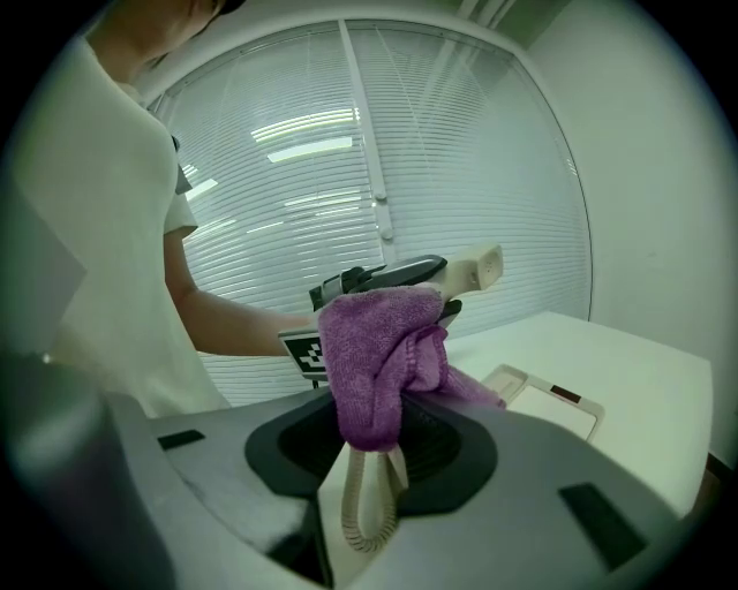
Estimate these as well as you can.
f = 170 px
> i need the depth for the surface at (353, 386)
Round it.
3 in
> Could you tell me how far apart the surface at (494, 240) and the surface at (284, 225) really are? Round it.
26 in
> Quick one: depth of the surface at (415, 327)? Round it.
4 in
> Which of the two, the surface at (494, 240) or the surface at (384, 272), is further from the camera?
The surface at (494, 240)
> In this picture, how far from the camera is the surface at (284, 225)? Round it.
18 in
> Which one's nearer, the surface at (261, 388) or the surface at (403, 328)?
The surface at (403, 328)
